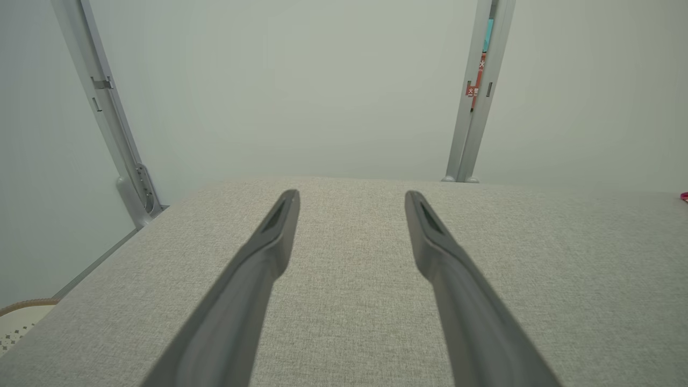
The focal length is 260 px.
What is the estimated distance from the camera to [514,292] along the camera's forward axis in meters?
0.241

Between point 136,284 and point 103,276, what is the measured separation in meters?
0.058

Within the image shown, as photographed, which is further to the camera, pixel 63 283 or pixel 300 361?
pixel 63 283

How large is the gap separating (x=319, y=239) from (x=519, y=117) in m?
0.646

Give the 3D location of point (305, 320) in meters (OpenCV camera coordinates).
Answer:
(-0.033, 0.115, 0.223)

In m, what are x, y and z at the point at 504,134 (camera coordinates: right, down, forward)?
(0.427, -0.135, 0.691)

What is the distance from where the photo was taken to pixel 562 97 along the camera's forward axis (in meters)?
0.634

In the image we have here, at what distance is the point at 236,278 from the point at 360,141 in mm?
692

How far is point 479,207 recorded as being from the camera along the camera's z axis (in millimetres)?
369

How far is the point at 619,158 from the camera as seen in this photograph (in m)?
0.692

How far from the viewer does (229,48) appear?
0.654m

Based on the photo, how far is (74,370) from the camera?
18.9 cm

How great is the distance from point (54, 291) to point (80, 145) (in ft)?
1.128

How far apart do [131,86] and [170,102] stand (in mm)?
116

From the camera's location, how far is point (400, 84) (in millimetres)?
658

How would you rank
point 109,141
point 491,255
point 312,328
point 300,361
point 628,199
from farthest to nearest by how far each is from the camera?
1. point 109,141
2. point 628,199
3. point 491,255
4. point 312,328
5. point 300,361

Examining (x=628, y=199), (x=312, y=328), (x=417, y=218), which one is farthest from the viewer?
(x=628, y=199)

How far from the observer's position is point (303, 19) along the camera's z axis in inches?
24.05

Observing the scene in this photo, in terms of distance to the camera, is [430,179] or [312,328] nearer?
[312,328]

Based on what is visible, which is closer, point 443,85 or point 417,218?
point 417,218

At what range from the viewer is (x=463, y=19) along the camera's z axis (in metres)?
0.580

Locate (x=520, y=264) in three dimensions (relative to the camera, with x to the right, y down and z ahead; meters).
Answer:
(0.185, 0.083, 0.271)

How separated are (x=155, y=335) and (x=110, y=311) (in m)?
0.066
